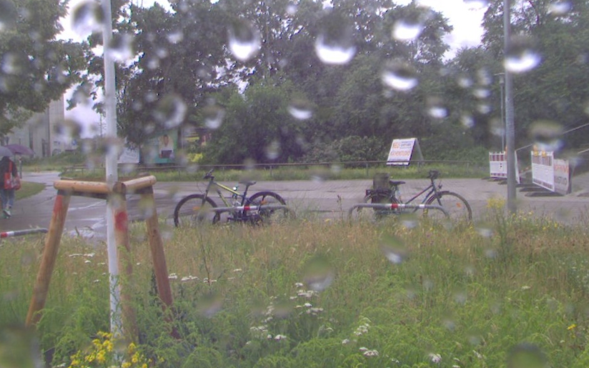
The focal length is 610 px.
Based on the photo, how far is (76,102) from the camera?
47.5m

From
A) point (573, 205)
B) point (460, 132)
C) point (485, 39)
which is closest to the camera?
point (573, 205)

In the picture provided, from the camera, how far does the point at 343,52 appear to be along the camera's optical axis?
51.1 metres

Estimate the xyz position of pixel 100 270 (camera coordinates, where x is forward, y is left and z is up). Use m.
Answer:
(6.38, 2.03, -0.86)

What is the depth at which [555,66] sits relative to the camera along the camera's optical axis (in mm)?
39029

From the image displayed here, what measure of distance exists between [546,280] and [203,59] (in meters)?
51.3

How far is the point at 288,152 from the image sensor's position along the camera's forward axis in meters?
44.0

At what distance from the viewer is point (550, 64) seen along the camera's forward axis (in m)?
38.7

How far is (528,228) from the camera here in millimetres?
7939

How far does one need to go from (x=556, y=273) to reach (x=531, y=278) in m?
0.33

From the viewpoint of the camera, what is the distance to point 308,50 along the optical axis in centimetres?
5443

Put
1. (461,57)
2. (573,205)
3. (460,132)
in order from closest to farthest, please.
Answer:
(573,205)
(460,132)
(461,57)

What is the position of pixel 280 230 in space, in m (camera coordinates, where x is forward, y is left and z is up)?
(8.64, 0.21, -0.63)

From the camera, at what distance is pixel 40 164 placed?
64.3m

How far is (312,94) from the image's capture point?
4952cm

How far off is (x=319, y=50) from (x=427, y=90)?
1282 centimetres

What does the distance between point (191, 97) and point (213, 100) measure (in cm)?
1248

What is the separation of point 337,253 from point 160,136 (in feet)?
146

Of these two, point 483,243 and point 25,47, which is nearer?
point 483,243

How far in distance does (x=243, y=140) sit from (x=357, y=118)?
8423 mm

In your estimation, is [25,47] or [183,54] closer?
[25,47]

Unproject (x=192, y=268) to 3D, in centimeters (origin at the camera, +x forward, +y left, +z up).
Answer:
(622, 104, -82)

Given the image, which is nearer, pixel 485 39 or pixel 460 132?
pixel 460 132
